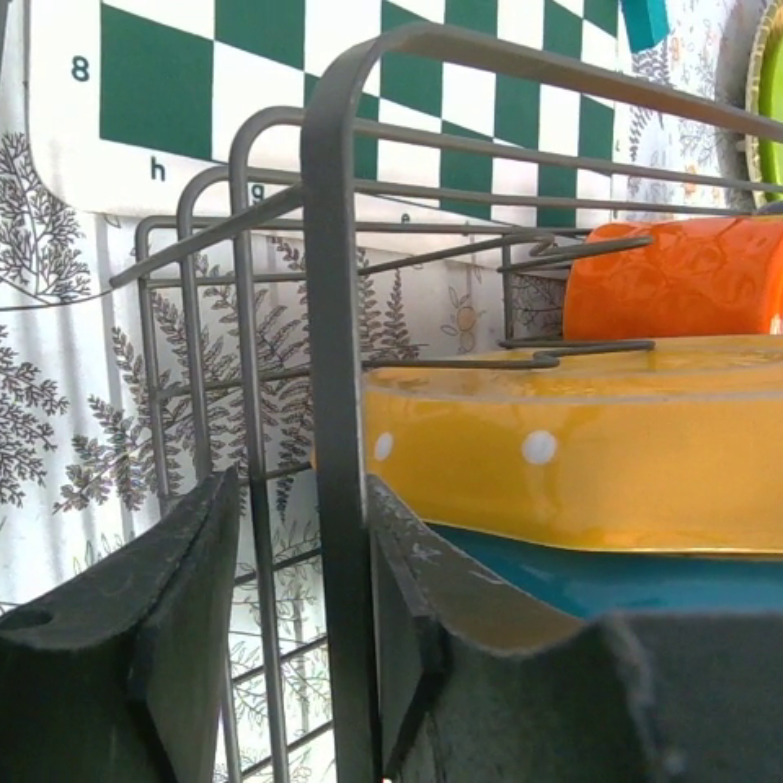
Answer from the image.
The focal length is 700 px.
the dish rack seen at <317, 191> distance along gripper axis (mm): 17
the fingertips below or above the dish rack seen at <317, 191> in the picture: below
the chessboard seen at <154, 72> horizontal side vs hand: left
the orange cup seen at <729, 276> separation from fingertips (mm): 223
